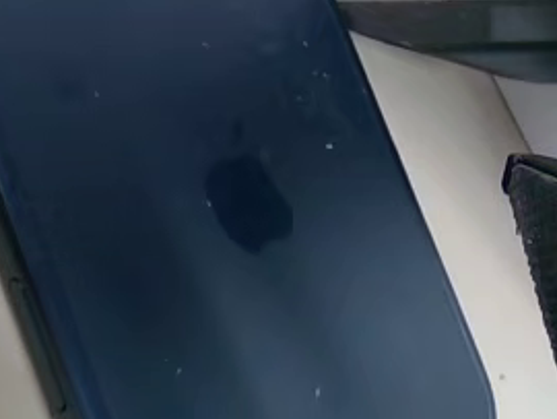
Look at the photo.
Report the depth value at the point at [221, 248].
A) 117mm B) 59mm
A) 117mm
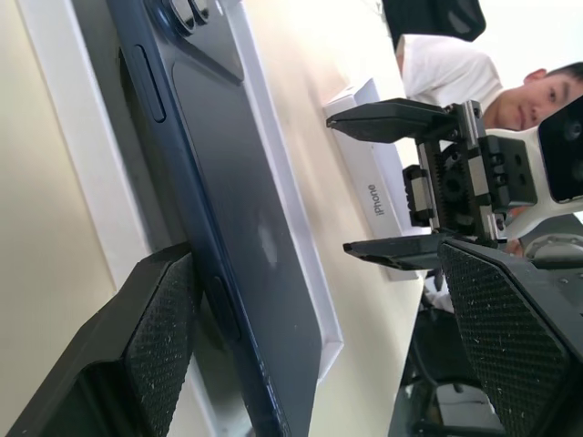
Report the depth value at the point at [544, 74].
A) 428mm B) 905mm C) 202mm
B) 905mm
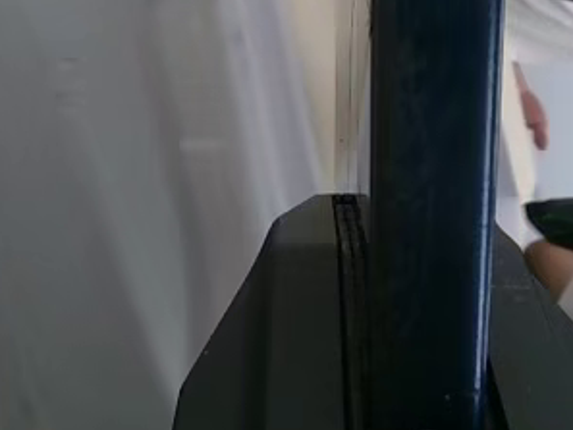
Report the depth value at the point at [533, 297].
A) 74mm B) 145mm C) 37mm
A) 74mm
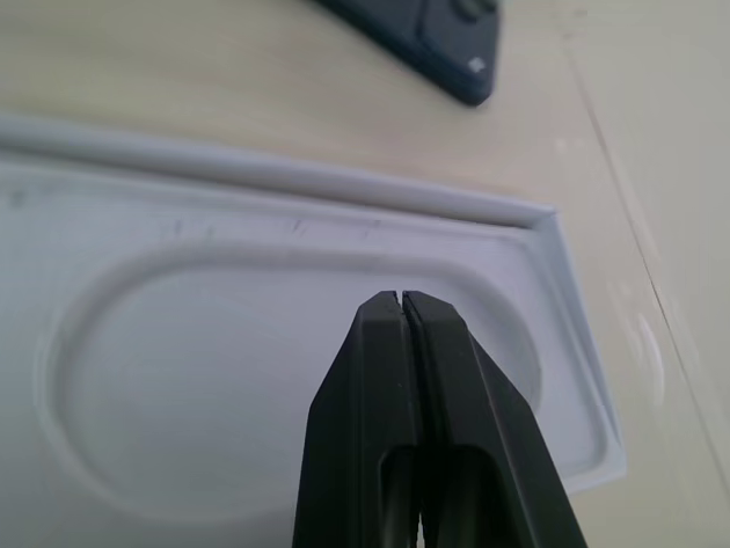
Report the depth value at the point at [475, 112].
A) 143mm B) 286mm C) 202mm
C) 202mm
